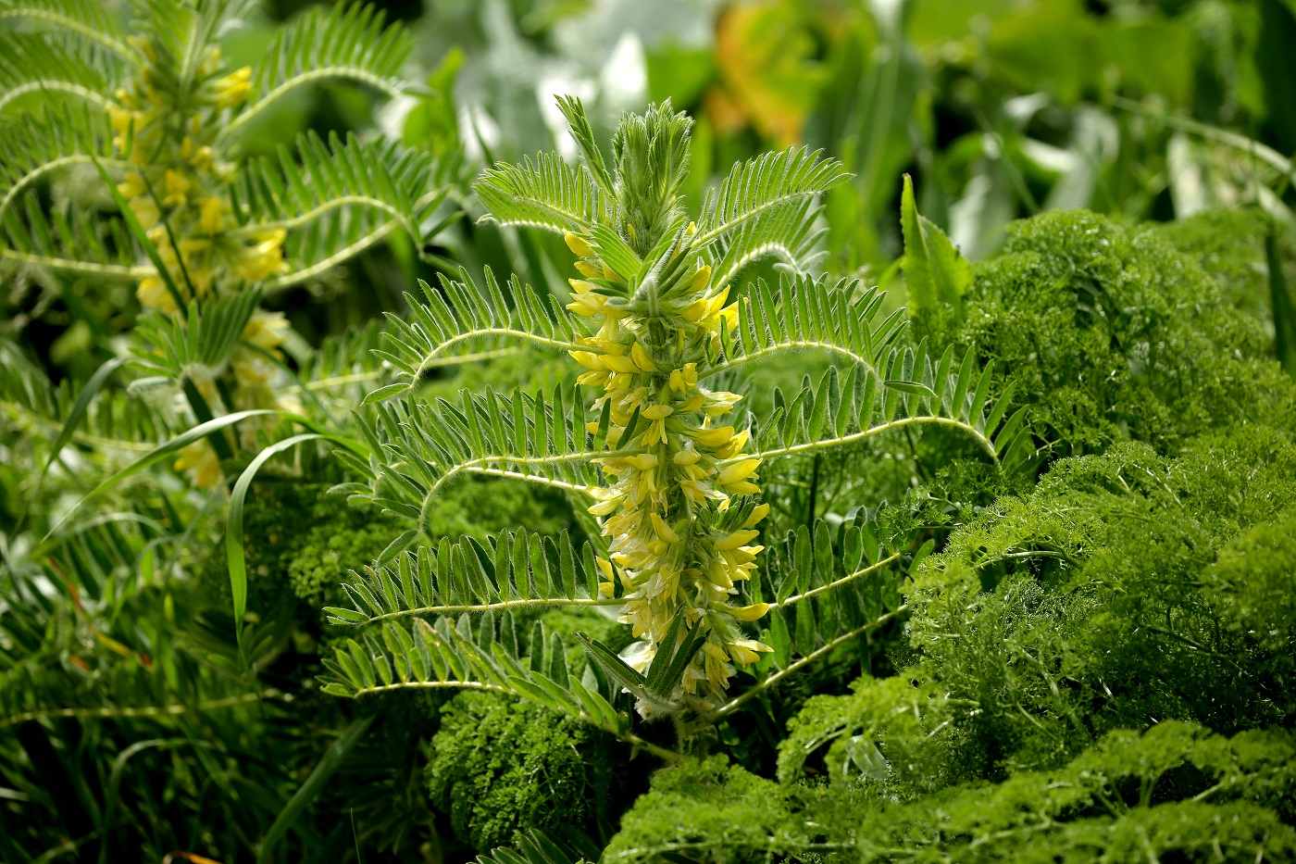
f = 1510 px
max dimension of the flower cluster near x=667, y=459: 21 centimetres
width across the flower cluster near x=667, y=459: 6 centimetres
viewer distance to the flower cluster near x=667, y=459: 68 centimetres
